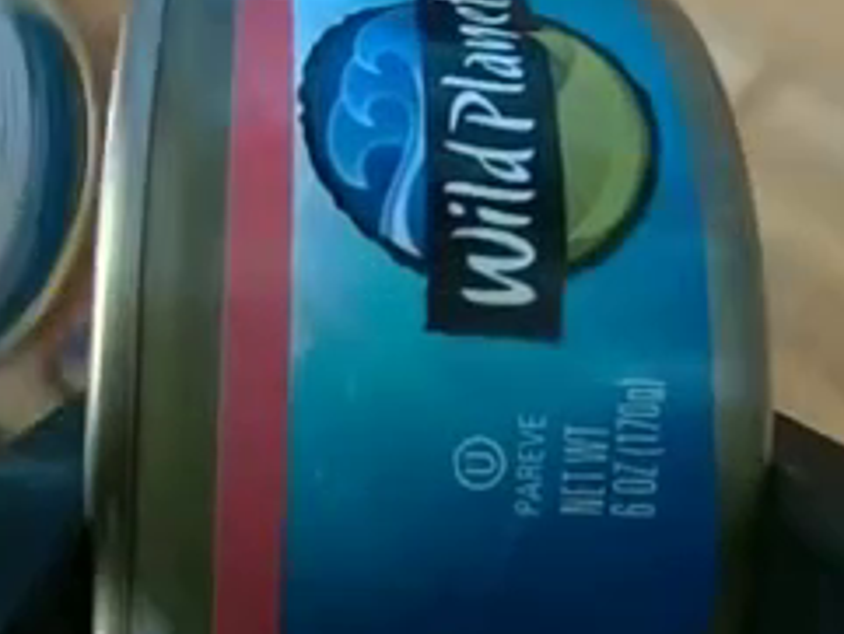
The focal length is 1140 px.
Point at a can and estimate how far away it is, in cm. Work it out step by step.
Position in the image: (425, 425)
Opposite edges: (93, 372), (765, 379)
Span in the image = √((765 - 93)² + (379 - 372)²) = 672 px
Real span ≈ 4.5 cm
Depth = focal length × real span / span in the image = 1140 × 4.5 / 672 = 7.6 cm
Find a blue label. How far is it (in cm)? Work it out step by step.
Position in the image: (506, 464)
Opposite edges: (289, 381), (713, 391)
Span in the image = √((713 - 289)² + (391 - 381)²) = 424 px
Real span ≈ 2.8 cm
Depth = focal length × real span / span in the image = 1140 × 2.8 / 424 = 7.5 cm
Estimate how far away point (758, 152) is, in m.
0.18
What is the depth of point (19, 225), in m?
0.20
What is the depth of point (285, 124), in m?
0.08
